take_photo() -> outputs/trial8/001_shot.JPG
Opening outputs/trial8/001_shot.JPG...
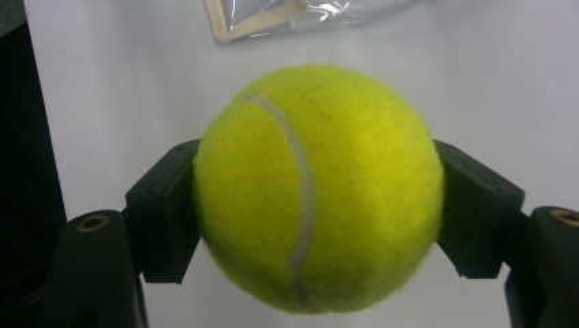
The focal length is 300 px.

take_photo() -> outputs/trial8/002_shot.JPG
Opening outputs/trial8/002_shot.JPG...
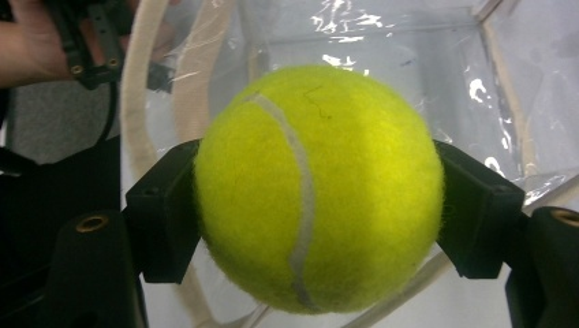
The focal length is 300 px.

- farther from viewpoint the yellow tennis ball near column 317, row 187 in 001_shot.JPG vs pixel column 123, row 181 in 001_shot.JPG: pixel column 123, row 181 in 001_shot.JPG
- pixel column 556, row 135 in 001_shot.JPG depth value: 20.8 cm
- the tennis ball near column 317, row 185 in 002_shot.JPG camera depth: 6.5 cm
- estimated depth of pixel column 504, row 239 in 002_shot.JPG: 7.5 cm
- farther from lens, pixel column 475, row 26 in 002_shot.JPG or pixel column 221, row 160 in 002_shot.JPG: pixel column 475, row 26 in 002_shot.JPG
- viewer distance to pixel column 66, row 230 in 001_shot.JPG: 6.7 cm
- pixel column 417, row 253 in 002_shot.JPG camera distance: 7.3 cm
